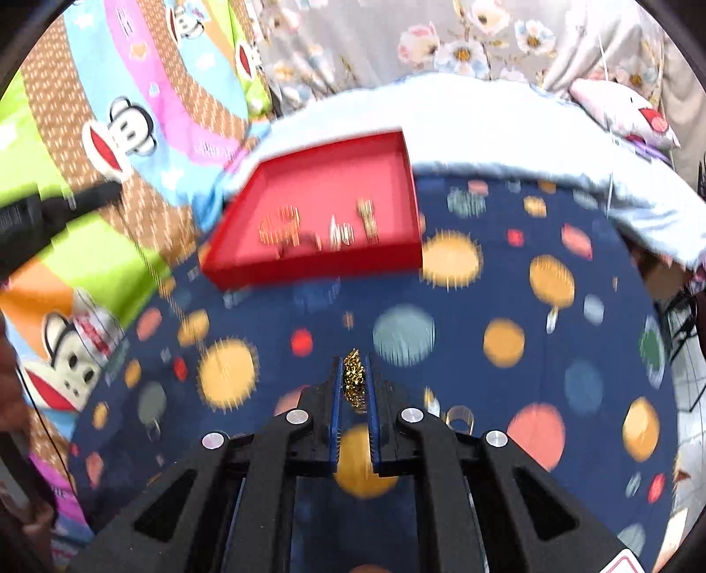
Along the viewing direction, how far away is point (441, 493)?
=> ~4.8 cm.
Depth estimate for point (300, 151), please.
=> ~39.0 cm.
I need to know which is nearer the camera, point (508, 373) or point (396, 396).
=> Point (396, 396).
